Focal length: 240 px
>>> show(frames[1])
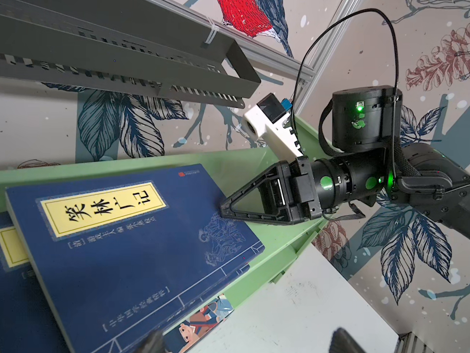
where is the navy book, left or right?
left
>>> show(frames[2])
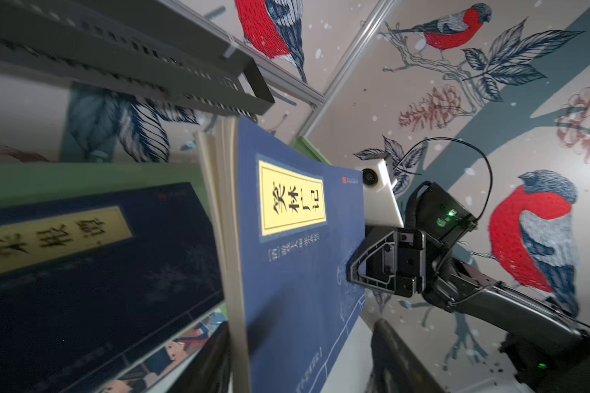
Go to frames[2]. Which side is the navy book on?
left
